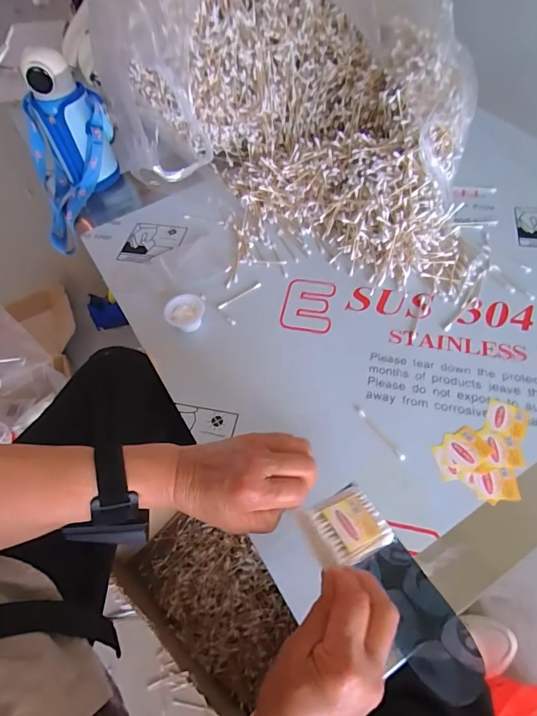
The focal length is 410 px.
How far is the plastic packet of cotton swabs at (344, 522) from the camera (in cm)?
35.8
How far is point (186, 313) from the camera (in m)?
0.558
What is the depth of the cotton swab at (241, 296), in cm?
59.7
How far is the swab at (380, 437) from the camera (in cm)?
47.2
